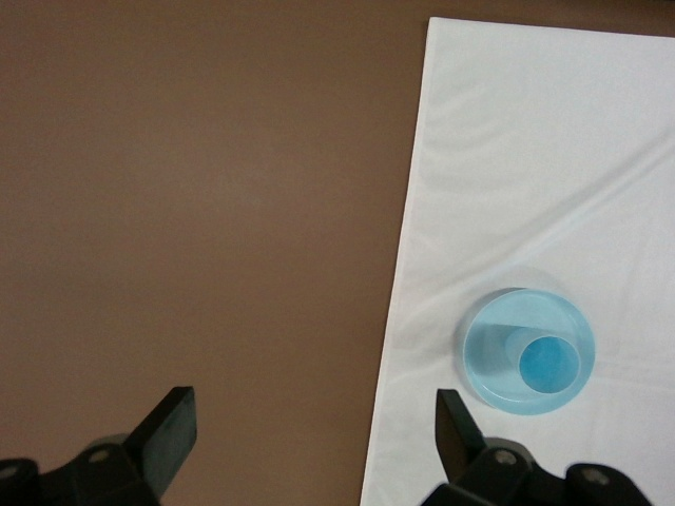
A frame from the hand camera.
Q1. I need to know which is nearer the camera, the spot at pixel column 509, row 452 or the spot at pixel column 2, row 260.
A1. The spot at pixel column 509, row 452 sits closer.

Q2. How far away from the viewer does the cloth seen at column 422, row 348 sit (cm)?
A2. That's 60.3 cm.

Q3. Work out how far the spot at pixel column 217, row 75 is from the camera's viewpoint. In cm, please.
A3. The spot at pixel column 217, row 75 sits about 59.0 cm away.

Q4. How far away from the viewer does the spot at pixel column 413, row 142 sit (cm)?
A4. Roughly 58.2 cm from the viewpoint.

Q5. Find the depth of the spot at pixel column 547, row 136. In cm, please.
A5. 57.0 cm from the camera.

Q6. How far is the cloth seen at column 422, row 348 from the spot at pixel column 215, row 397 (cm)?
A6. My estimate is 32.4 cm.

Q7. Depth to the spot at pixel column 215, row 397, please. In cm, please.
A7. The spot at pixel column 215, row 397 sits about 62.7 cm away.

Q8. Need depth of the spot at pixel column 305, row 307 from the camera. In cm, please.
A8. Estimated at 60.9 cm.

